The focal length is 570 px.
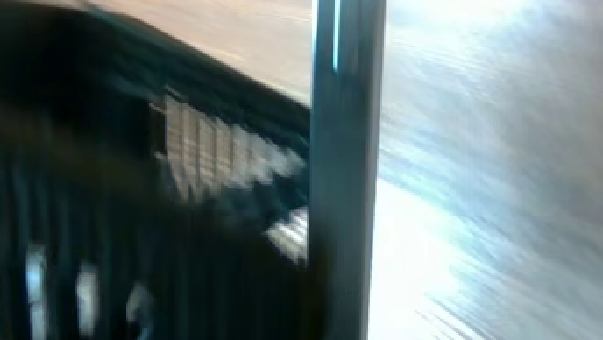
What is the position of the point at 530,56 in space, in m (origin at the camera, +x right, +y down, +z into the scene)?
(0.075, -0.037, 0.183)

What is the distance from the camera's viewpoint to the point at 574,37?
0.17 metres

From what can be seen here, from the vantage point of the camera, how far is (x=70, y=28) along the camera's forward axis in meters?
0.14

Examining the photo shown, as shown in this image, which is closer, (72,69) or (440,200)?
(72,69)

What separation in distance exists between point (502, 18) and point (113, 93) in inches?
4.98

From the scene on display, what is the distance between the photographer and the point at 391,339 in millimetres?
258

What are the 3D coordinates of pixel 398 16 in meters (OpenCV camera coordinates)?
(0.038, -0.060, 0.224)

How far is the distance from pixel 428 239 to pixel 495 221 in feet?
0.11

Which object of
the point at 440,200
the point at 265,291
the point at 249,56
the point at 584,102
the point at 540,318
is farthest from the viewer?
the point at 249,56

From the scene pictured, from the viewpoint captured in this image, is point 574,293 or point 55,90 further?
point 574,293

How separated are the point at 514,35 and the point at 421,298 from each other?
11.4cm

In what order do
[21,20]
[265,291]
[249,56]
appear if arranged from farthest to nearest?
[249,56] > [21,20] > [265,291]

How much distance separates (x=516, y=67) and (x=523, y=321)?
0.09m

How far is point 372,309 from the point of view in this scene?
26.5 cm

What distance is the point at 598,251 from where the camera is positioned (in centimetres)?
17.5

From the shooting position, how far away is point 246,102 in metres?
0.13

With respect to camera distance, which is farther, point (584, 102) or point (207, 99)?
point (584, 102)

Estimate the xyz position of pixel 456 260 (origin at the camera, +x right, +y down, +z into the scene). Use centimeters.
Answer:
(6.2, 3.6, 22.1)

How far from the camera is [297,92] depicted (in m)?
0.28

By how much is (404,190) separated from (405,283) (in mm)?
42

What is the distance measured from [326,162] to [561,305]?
0.531ft

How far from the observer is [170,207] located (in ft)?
0.18

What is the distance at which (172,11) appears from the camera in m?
0.37
